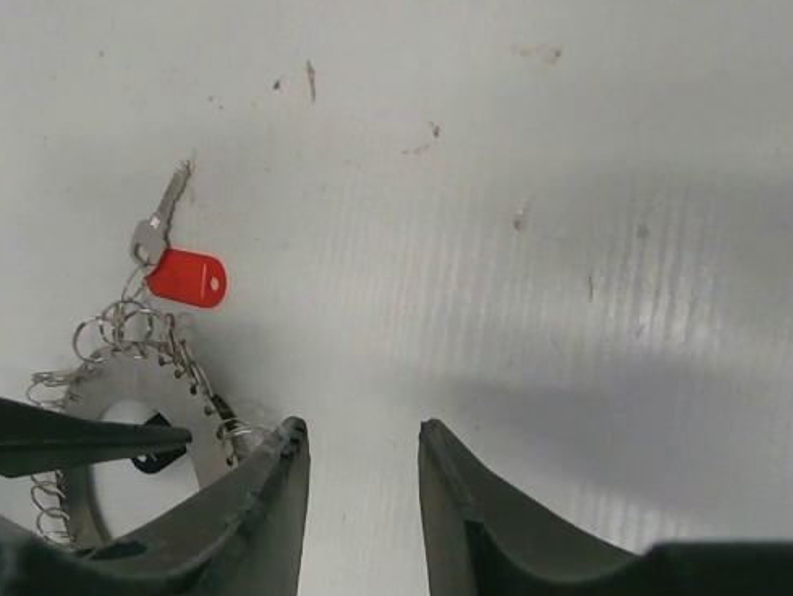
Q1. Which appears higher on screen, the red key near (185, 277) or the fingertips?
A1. the red key near (185, 277)

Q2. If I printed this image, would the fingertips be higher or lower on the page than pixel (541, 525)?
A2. higher

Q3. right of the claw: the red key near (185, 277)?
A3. no

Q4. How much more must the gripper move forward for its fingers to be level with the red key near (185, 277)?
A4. 120mm

